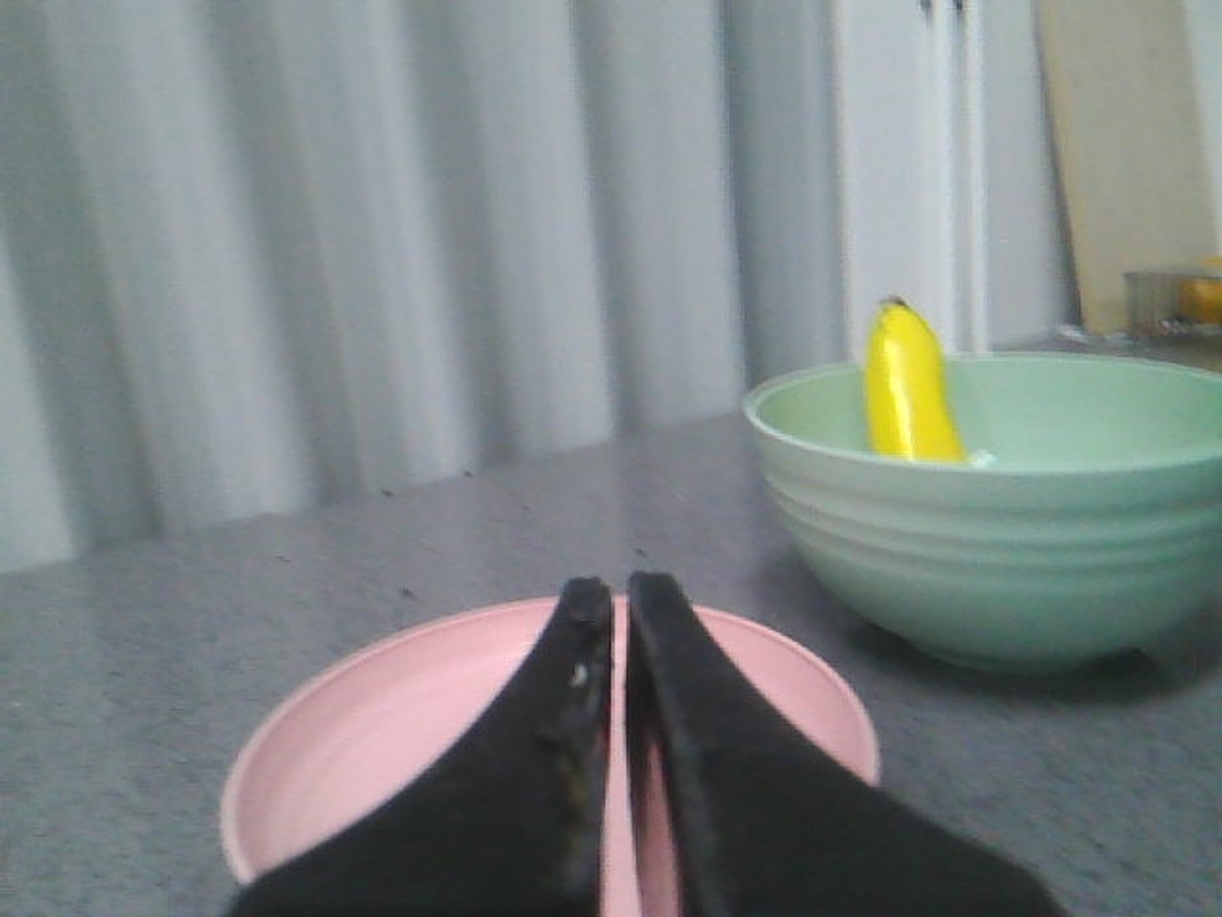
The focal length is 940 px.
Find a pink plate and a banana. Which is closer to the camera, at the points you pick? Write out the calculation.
Pink plate: at (367, 725), depth ≈ 35.1 cm
Banana: at (905, 386), depth ≈ 43.3 cm
Depths: 35.1 < 43.3
Closer: pink plate
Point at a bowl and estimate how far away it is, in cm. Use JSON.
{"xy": [1054, 554], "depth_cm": 29.9}
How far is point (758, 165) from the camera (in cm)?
79.7
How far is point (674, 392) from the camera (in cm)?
81.5
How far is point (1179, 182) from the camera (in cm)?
92.2
